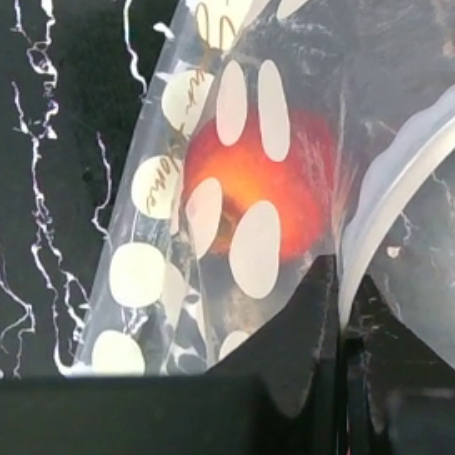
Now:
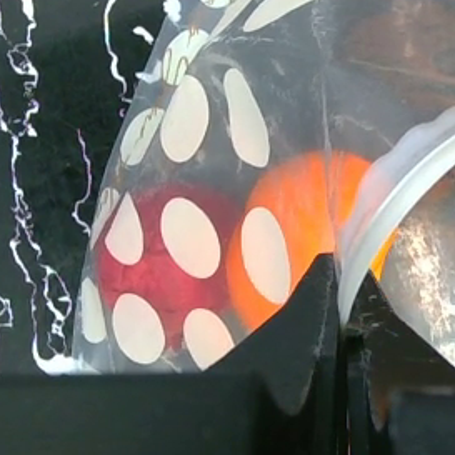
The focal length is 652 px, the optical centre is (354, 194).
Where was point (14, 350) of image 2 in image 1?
[36, 356]
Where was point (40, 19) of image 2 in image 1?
[59, 14]
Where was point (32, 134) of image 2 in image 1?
[52, 136]
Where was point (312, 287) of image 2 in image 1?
on the gripper
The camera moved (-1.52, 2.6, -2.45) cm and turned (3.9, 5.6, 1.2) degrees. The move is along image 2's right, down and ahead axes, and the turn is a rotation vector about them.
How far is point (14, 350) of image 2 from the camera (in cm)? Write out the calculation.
Match in image 1: (36, 356)
Lens distortion: small
Without the rotation = (36, 356) rotated by (-3.9, -5.6, -1.2) degrees = (-51, 422)
Parallax in y = 422 - 350 = 72 px
Pixels from centre = 422 - 194 = 228 px
Depth = (focal length * move down - pixels from centre * move ahead) / parallax = (652 * 2.6 - 228 * (-2.45)) / 72 = (1695.2 - (-558.6)) / 72 = 2253.8 / 72 = 31.3 cm
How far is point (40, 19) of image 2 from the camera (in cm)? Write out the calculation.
Match in image 1: (59, 14)
Lens distortion: small
Without the rotation = (59, 14) rotated by (-3.9, -5.6, -1.2) degrees = (-19, 60)
Parallax in x = -19 - 40 = -59 px
Pixels from centre = -19 - 354 = -373 px
Depth = (focal length * move right - pixels from centre * move ahead) / parallax = (652 * (-1.52) - (-373) * (-2.45)) / (-59) = (-991.04 - 913.85) / (-59) = -1904.89 / (-59) = 32.3 cm
